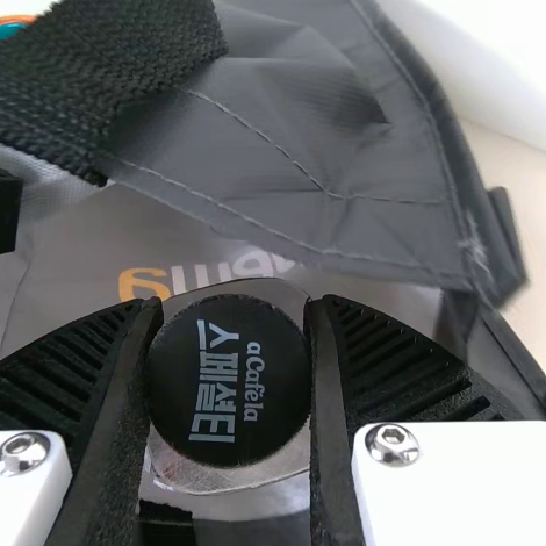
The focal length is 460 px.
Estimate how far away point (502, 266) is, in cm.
8.1
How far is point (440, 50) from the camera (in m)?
0.341
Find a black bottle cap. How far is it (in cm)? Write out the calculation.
Pixel: (228, 366)
Edges: (228, 295), (228, 466)
Size in the image = 466 - 295 = 171 px
Actual size ≈ 3.7 cm
Depth = focal length × actual size / size in the image = 460 × 3.7 / 171 = 10.0 cm
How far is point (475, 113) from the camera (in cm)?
36.3
